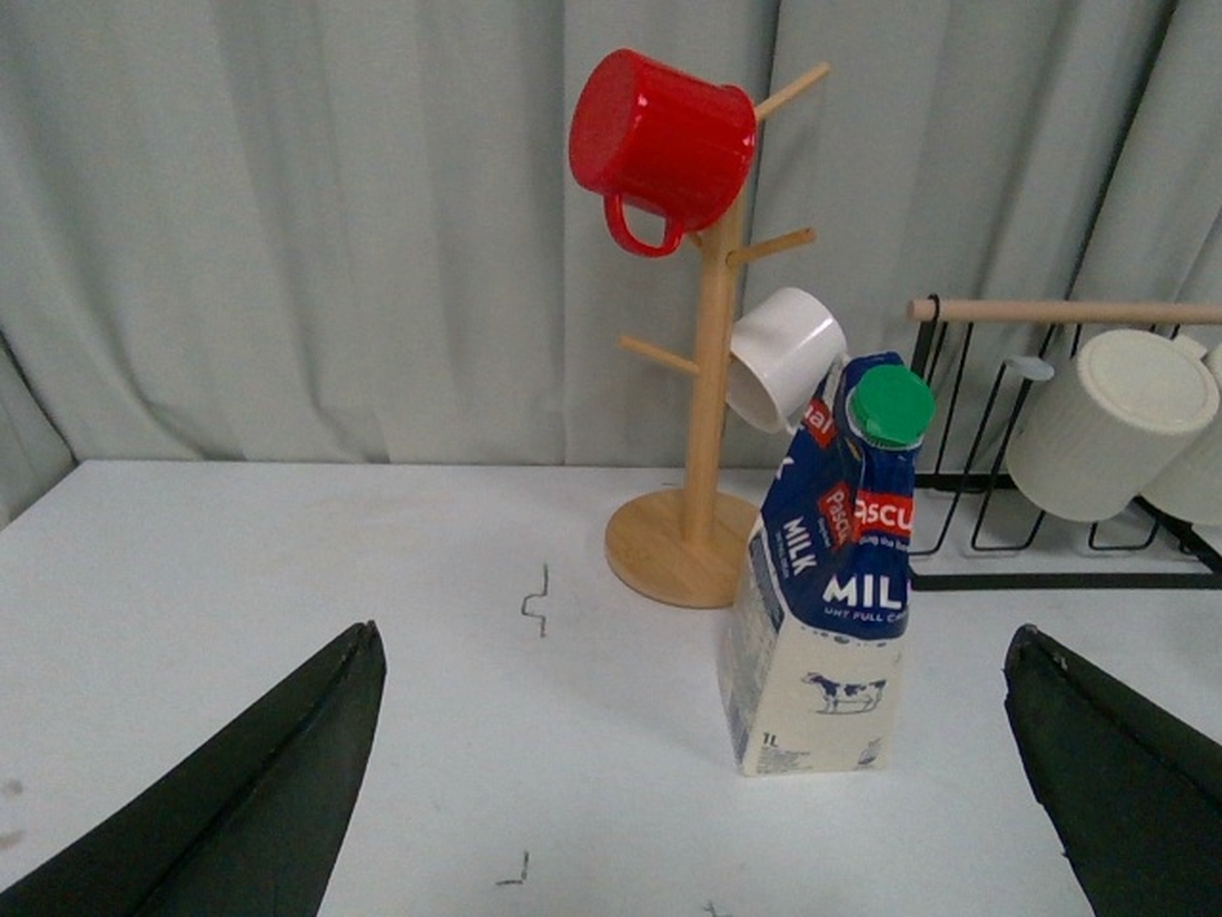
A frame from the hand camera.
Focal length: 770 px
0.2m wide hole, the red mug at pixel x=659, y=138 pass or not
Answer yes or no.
yes
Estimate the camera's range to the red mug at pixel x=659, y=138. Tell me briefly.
Estimated at 0.344m.
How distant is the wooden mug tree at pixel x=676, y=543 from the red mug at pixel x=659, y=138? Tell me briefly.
Looks like 0.265m.
